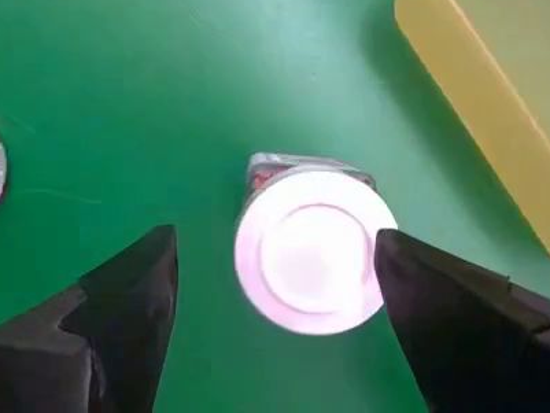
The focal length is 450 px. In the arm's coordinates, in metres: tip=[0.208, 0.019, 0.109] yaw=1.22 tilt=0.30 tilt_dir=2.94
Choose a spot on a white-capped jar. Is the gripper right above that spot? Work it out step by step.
White-capped jar: pixel (313, 262)
Spot straight below the gripper: (281, 242)
Gap right in the image ≈ 0.008 m
Gap up in the image ≈ -0.005 m
Image right, in the arm's axes = (cos(yaw), sin(yaw)) = (cos(1.22), sin(1.22)) = (0.344, 0.939)
Image up, in the arm's axes = (-sin(yaw), cos(yaw)) = (-0.939, 0.344)
Move = gap right × image right + gap up × image up = 0.008 × (0.344, 0.939) + (-0.005) × (-0.939, 0.344) = (0.007, 0.006) m
Goal = tip + move = (0.208, 0.019) + (0.007, 0.006) = (0.215, 0.025) m
Distance to move = √(0.007² + 0.006²) = 0.009 m
Lined up (within 0.02 m)? 0.009 < 0.02, so yes
